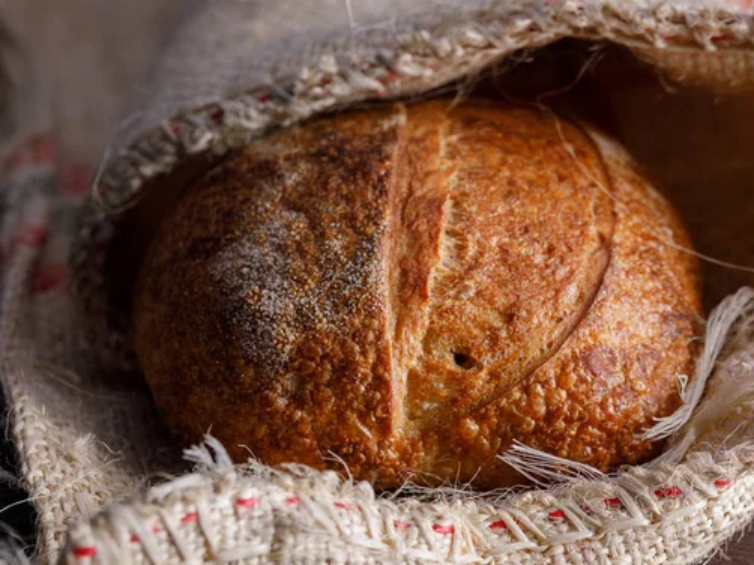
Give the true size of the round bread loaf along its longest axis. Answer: approximately 20.0 cm
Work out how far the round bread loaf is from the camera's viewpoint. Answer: approximately 48.1 cm
